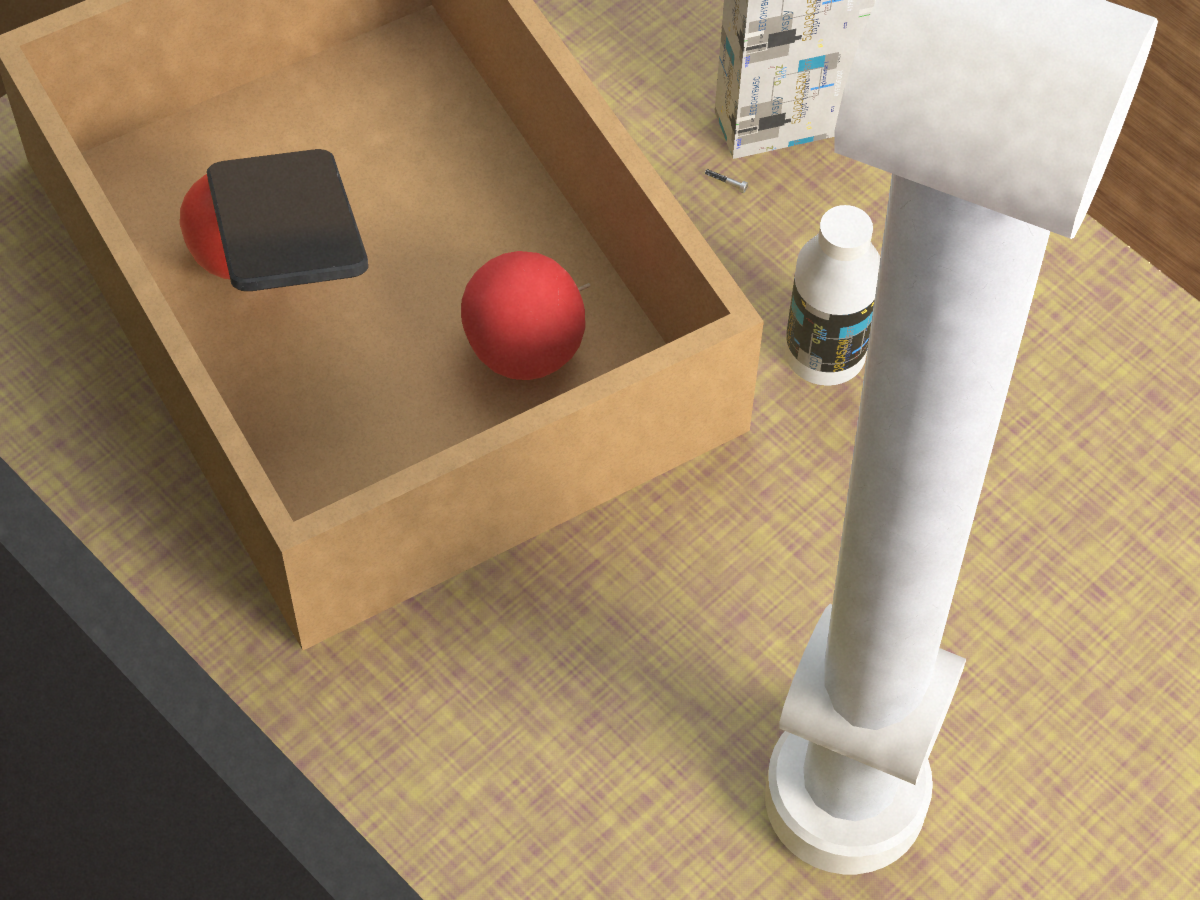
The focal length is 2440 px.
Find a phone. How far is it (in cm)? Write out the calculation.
Pixel: (285, 220)
Endpoints: (219, 228), (351, 210)
Span in the image = √((351 - 219)² + (228 - 210)²) = 133 px
Real span ≈ 7.6 cm
Distance from the camera = focal length · real span / span in the image = 2440 · 7.6 / 133 = 139.4 cm
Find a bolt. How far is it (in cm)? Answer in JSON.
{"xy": [728, 180], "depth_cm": 156.4}
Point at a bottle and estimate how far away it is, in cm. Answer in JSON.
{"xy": [833, 299], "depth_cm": 141.4}
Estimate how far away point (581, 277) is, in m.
1.528
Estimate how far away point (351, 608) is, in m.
1.388
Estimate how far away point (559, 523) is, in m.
1.441
